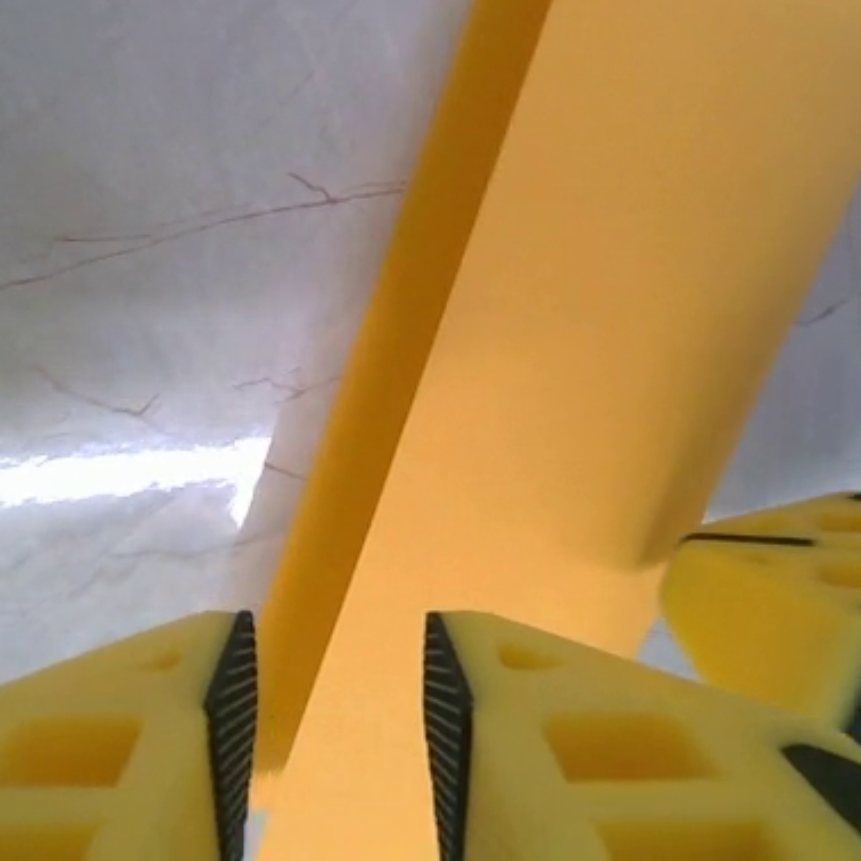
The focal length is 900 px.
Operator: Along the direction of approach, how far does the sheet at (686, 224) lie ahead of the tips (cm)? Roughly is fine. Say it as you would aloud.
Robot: eight centimetres
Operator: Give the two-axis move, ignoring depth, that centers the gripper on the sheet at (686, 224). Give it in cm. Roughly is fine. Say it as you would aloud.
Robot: right by six centimetres; up by two centimetres
